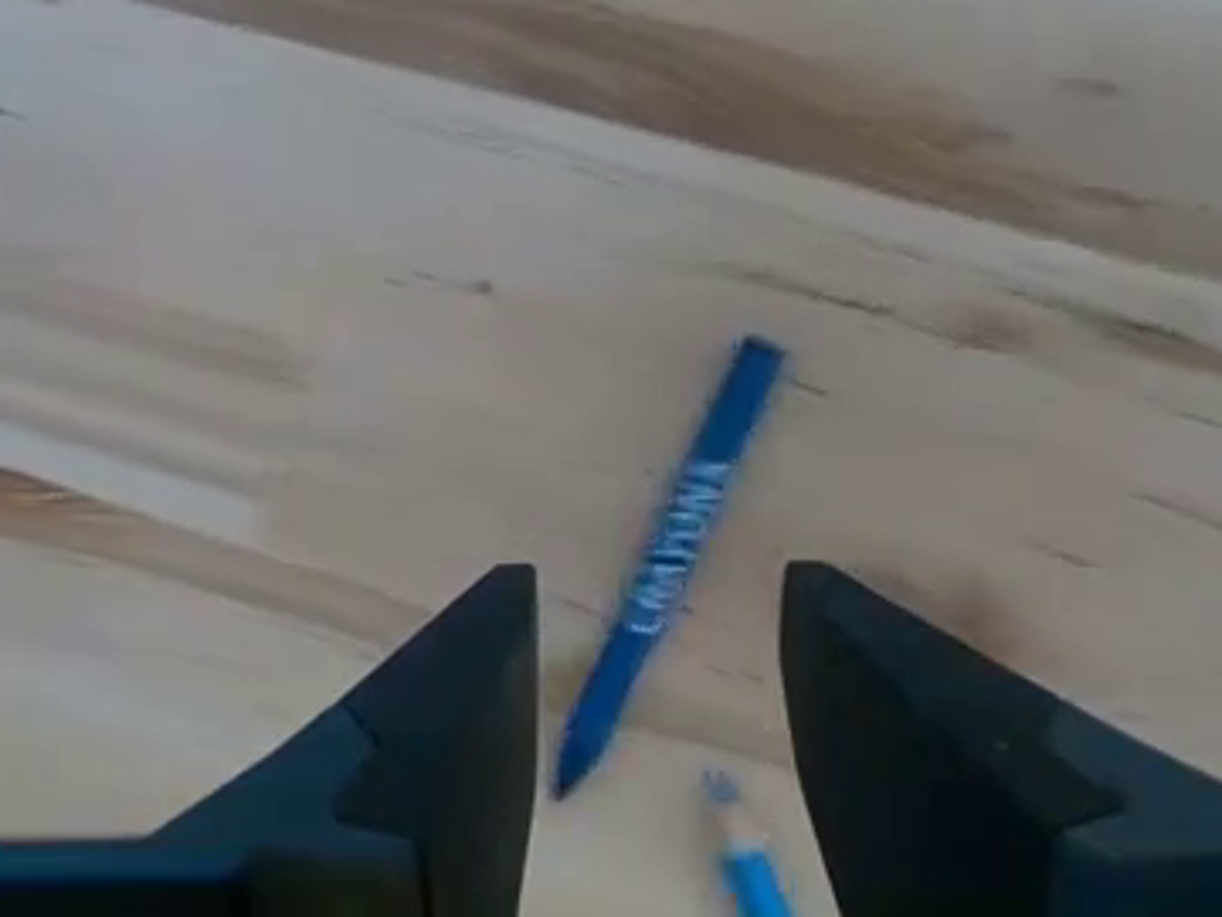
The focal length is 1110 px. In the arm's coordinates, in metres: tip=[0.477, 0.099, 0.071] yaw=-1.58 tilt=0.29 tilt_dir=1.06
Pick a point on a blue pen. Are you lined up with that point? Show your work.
Blue pen: at (656, 589)
Where the gripper would land: (747, 445)
Offset right in the picture ~ -0.014 m
Offset up in the picture ~ -0.025 m
Picture right, in the arm's axes = (cos(yaw), sin(yaw)) = (cos(-1.58), sin(-1.58)) = (-0.009, -1.000)
Picture up, in the arm's axes = (-sin(yaw), cos(yaw)) = (1.000, -0.009)
Move = offset right * picture right + offset up * picture up = -0.014 * (-0.009, -1.000) + (-0.025) * (1.000, -0.009) = (-0.025, 0.014) m
Target = tip + move = (0.477, 0.099) + (-0.025, 0.014) = (0.452, 0.113) m
Distance to move = sqrt((-0.025)**2 + 0.014**2) = 0.029 m
Lined up (within 0.02 m)? 0.029 >= 0.02, so no
